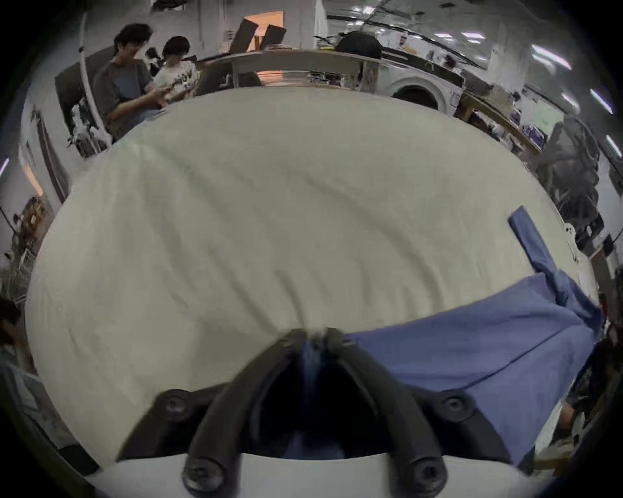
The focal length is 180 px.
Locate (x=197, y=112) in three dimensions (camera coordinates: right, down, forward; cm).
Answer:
(-31.9, -38.0, 35.4)

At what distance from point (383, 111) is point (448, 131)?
225mm

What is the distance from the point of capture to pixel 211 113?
33.2cm

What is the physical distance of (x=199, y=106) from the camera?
40.7cm

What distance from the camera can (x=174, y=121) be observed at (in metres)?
0.33

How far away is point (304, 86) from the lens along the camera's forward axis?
56.0cm

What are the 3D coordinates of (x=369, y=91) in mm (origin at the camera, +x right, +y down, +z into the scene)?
(352, -967, 821)

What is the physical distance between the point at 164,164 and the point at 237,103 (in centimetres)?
32.6

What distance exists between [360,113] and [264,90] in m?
0.44

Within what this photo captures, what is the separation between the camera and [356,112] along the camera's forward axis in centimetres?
33.9

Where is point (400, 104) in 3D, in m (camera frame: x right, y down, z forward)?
(0.329, -0.540, 0.497)

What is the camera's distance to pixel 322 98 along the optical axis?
414 mm

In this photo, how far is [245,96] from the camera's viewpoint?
442 mm

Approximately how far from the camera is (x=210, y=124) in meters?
0.28

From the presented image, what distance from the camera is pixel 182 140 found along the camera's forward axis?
0.24 meters
